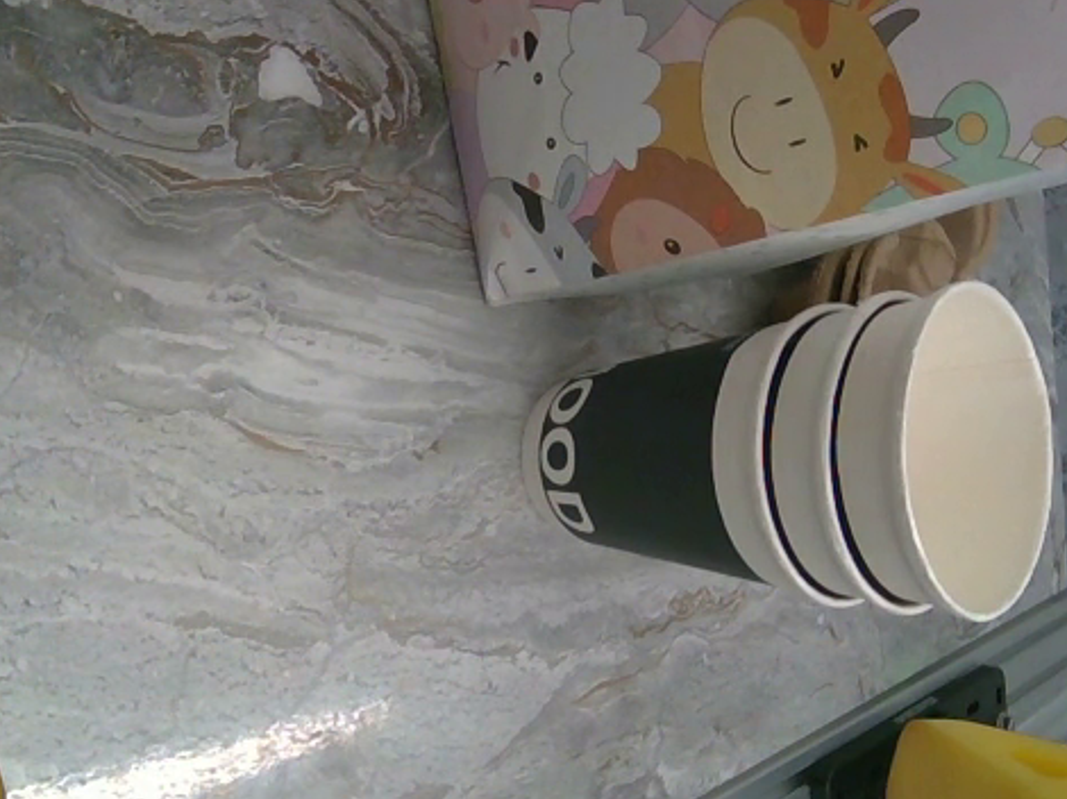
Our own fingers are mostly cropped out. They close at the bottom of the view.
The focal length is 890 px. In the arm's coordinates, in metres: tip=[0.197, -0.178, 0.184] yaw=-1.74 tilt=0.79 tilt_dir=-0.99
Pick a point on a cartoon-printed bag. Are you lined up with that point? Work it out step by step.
Cartoon-printed bag: pixel (691, 78)
Where the gripper would land if lowered straight down: (51, 606)
Error right in the picture: about 0.118 m
Error up in the picture: about 0.130 m
Picture right, in the arm's axes = (cos(yaw), sin(yaw)) = (cos(-1.74), sin(-1.74)) = (-0.168, -0.986)
Picture up, in the arm's axes = (-sin(yaw), cos(yaw)) = (0.986, -0.168)
Move = error right * picture right + error up * picture up = 0.118 * (-0.168, -0.986) + 0.130 * (0.986, -0.168) = (0.108, -0.138) m
Goal = tip + move = (0.197, -0.178) + (0.108, -0.138) = (0.305, -0.316) m
Length of the move = sqrt(0.108^2 + (-0.138)^2) = 0.175 m
Lined up (within 0.02 m)? 0.175 >= 0.02, so no
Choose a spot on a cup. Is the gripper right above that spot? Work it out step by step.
Cup: pixel (943, 427)
Where the gripper would land if lowered straight down: (51, 606)
Error right in the picture: about 0.198 m
Error up in the picture: about 0.047 m
Picture right, in the arm's axes = (cos(yaw), sin(yaw)) = (cos(-1.74), sin(-1.74)) = (-0.168, -0.986)
Picture up, in the arm's axes = (-sin(yaw), cos(yaw)) = (0.986, -0.168)
Move = error right * picture right + error up * picture up = 0.198 * (-0.168, -0.986) + 0.047 * (0.986, -0.168) = (0.013, -0.203) m
Goal = tip + move = (0.197, -0.178) + (0.013, -0.203) = (0.210, -0.381) m
Length of the move = sqrt(0.013^2 + (-0.203)^2) = 0.203 m
Lined up (within 0.02 m)? 0.203 >= 0.02, so no
